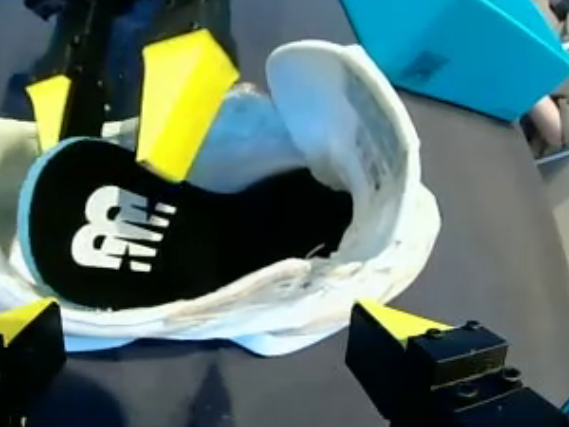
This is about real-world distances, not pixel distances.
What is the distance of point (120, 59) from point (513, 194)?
469mm

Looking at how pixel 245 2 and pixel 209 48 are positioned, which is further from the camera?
pixel 245 2

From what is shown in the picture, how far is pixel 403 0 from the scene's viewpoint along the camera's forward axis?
348 mm

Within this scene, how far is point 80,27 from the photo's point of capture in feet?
0.427

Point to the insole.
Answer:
(124, 236)

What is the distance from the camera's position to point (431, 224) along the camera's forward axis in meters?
0.254

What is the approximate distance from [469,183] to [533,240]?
0.477 feet

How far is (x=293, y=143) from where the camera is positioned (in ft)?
0.515

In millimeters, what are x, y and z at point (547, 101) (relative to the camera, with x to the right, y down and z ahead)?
(825, -298, 1001)

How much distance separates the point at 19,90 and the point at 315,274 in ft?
0.721

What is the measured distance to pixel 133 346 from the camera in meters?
0.195

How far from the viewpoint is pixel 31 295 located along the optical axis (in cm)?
10.6

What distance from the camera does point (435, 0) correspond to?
12.32 inches

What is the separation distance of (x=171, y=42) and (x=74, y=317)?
9.4 centimetres

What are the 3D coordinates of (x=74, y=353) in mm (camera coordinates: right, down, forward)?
(-104, 77, 178)

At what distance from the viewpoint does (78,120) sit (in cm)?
12.1

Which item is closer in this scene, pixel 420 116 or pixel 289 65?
pixel 289 65

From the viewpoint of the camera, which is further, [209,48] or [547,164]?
[547,164]
